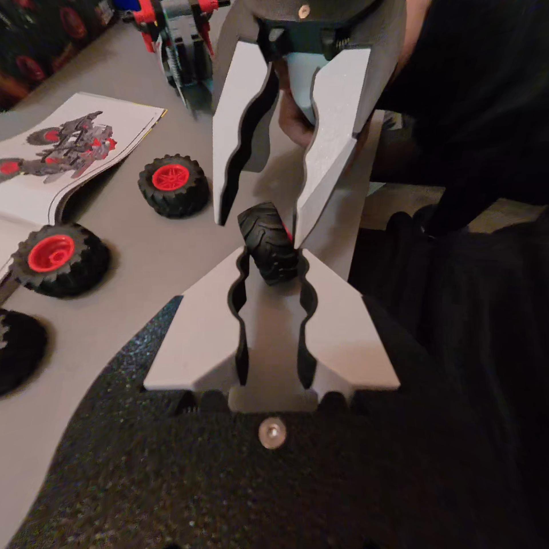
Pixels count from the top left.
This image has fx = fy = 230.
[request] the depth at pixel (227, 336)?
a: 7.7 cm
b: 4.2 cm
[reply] a
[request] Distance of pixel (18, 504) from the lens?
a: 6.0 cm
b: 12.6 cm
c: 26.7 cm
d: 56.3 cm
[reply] b
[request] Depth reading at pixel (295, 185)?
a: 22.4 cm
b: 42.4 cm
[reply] a
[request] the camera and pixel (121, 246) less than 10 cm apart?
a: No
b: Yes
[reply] a
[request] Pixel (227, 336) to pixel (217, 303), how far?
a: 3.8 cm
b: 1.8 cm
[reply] b
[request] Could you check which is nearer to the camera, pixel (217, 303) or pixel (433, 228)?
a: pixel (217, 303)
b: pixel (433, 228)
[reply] a
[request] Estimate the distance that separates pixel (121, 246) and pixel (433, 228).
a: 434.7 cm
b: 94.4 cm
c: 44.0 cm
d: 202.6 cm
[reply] c
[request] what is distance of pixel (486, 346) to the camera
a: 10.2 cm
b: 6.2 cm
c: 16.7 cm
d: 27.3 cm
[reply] c
